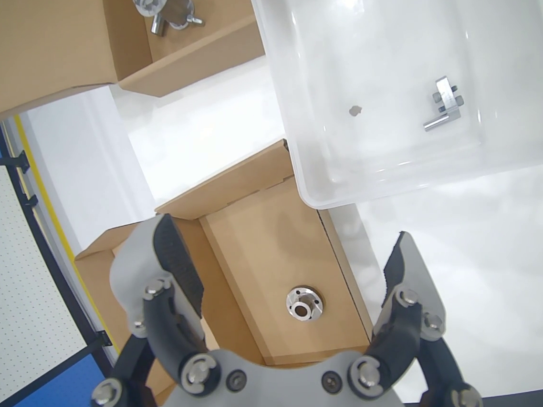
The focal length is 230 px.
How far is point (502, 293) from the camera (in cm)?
25.1
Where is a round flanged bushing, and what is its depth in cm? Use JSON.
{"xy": [305, 305], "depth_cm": 31.1}
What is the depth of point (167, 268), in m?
0.10
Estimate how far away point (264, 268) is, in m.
0.35
